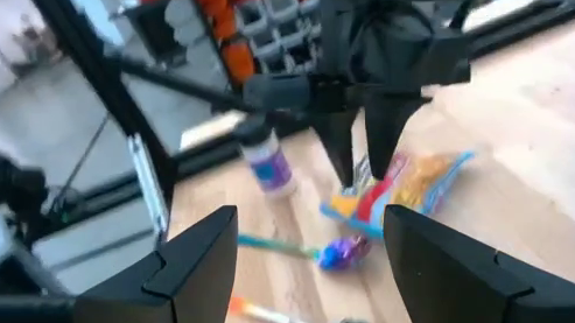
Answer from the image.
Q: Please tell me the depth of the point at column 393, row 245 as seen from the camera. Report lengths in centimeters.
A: 10.0 cm.
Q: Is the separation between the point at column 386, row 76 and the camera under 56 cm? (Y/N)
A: Y.
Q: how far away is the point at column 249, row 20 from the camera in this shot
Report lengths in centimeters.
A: 223.0 cm.
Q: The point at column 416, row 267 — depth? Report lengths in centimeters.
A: 8.7 cm.
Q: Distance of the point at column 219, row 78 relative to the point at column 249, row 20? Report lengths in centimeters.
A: 60.7 cm.
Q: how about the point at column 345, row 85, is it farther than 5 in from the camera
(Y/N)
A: Y.
